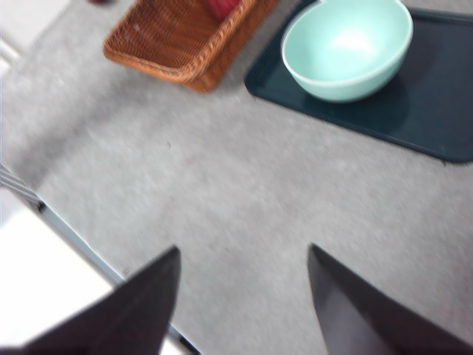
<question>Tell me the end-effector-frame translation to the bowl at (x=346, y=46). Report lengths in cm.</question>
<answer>Right 11.6 centimetres, up 7.3 centimetres, forward 29.5 centimetres.</answer>
